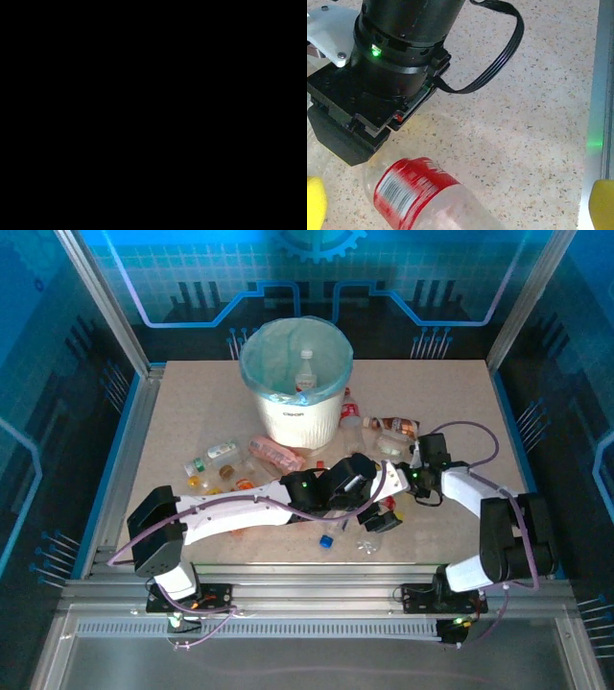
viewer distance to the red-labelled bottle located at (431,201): 20.5 cm
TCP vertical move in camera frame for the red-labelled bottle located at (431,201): down
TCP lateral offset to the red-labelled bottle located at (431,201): 1.8 cm to the left
